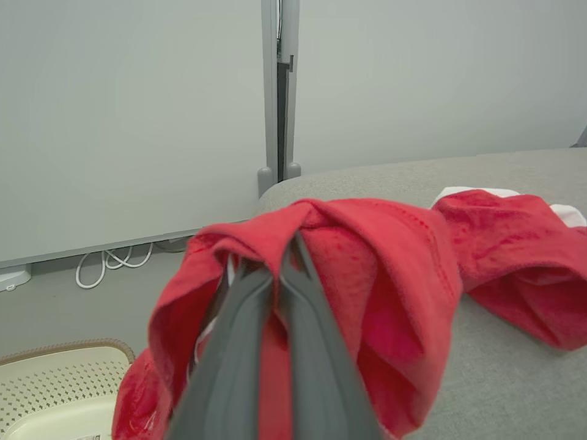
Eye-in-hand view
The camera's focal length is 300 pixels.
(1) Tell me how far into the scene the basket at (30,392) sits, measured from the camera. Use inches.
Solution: around 18.5 in
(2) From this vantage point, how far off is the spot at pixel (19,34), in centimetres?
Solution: around 46.8 cm
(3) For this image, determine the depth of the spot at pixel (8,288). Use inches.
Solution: around 28.3 in
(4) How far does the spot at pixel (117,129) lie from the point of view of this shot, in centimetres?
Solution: around 60.9 cm
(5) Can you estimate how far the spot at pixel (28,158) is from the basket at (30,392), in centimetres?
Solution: around 45.5 cm
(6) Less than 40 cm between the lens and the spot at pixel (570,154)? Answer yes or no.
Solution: no
